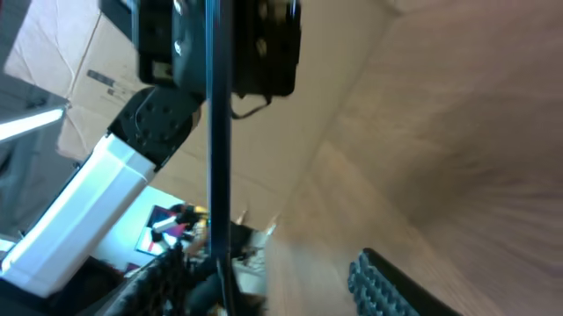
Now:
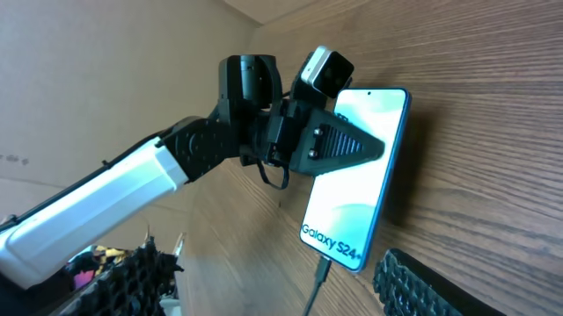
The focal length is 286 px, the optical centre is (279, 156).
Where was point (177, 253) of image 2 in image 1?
[268, 233]
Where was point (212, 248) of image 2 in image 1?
[310, 241]
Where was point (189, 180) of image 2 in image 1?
moved
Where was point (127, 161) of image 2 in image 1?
moved
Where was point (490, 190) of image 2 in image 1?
out of view
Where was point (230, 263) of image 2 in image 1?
[332, 264]
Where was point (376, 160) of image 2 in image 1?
out of view
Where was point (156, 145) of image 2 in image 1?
moved
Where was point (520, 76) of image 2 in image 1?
out of view
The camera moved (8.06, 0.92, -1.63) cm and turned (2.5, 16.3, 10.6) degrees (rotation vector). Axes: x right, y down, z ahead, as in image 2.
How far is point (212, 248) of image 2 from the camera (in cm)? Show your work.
Same point in image 1: (310, 241)
Lens distortion: small
Without the rotation = (310, 241) rotated by (-2.5, -16.3, -10.6) degrees = (245, 255)
Parallax in x = 245 - 212 = 33 px
Pixels from centre = 245 - 279 = -34 px
Depth = (focal length * move right - pixels from centre * move ahead) / parallax = (286 * 8.06 - (-34) * (-1.63)) / 33 = (2305.16 - 55.42) / 33 = 2249.74 / 33 = 68.2 cm
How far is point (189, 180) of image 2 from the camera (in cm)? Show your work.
Same point in image 1: it moved, so can't triangulate
Depth by eye ≈ 30.9 cm
